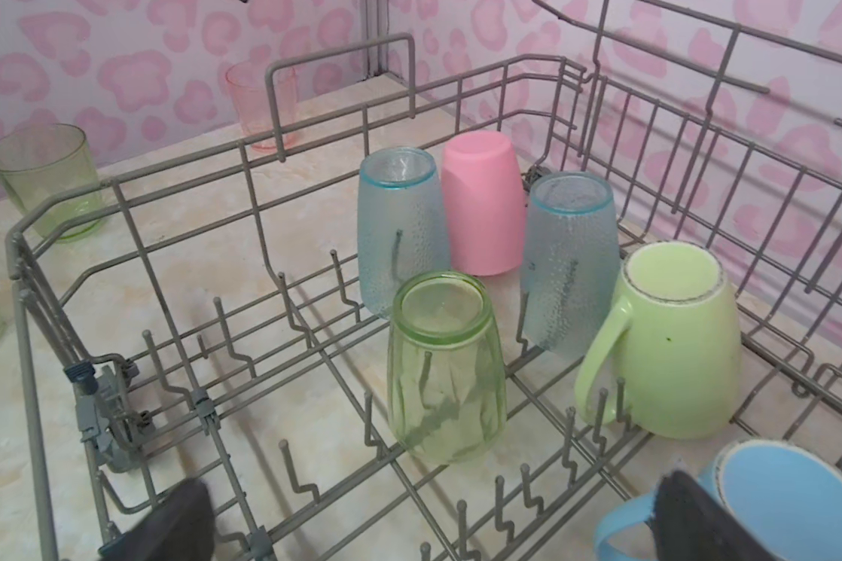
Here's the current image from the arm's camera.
Prompt: left or right for the light-blue mug located at <791, 501>
Response: From what I can see, right.

Prompt: How far does the rack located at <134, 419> sit to either side of the jaws? Report lengths in cm. Round it.
Response: Something like 20 cm left.

Prompt: Along the gripper's pointing direction, would the light-green mug located at <666, 334> lie beyond a 30 cm advance?
Response: No

Prompt: What's the lateral misalignment of the light-green mug located at <666, 334> relative to the jaws? Report lengths in cm. Round it.
Response: Close to 14 cm right.

Prompt: remaining fingertip advance to the rack? Report lengths in cm. Round it.
Response: 19 cm.

